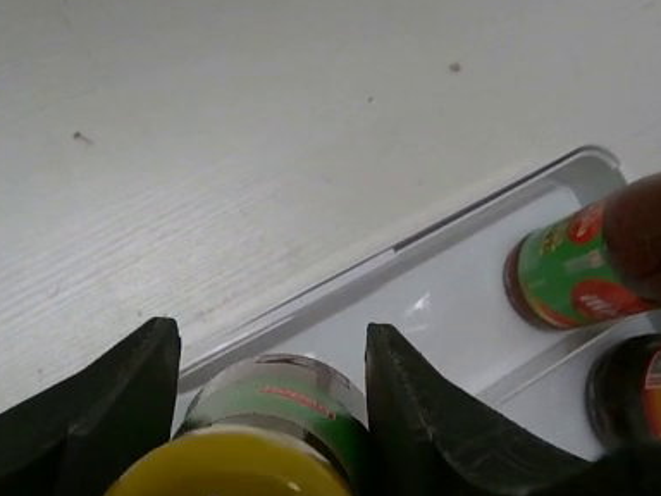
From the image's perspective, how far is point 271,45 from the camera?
1.183 ft

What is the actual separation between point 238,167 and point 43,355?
0.421ft

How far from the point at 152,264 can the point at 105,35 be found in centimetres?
12.2

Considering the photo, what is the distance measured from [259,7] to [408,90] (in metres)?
0.092

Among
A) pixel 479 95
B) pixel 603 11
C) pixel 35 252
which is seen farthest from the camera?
pixel 603 11

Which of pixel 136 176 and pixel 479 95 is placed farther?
pixel 479 95

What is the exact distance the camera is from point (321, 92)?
0.360 m

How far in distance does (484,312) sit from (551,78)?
0.491 ft

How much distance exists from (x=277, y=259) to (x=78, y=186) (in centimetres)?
10.2

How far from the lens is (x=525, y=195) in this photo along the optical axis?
366mm

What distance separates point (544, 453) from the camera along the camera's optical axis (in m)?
0.078

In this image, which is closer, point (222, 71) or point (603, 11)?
point (222, 71)

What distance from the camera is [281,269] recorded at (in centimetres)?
33.1

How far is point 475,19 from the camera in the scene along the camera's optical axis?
1.297 feet

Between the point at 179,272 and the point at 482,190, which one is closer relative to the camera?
the point at 179,272

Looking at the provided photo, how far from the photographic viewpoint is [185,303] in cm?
31.6

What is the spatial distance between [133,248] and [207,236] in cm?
3.6

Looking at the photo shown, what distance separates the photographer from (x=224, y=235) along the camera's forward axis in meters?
0.329

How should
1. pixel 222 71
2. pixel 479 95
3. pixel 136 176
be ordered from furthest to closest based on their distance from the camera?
pixel 479 95 → pixel 222 71 → pixel 136 176

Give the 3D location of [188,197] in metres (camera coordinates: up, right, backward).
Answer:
(0.025, -0.070, -0.329)

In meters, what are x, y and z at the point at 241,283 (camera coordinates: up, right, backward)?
(-0.017, -0.043, -0.325)

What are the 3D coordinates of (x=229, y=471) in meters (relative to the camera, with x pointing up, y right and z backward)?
(-0.025, -0.011, -0.076)

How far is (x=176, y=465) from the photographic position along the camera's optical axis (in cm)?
7.8
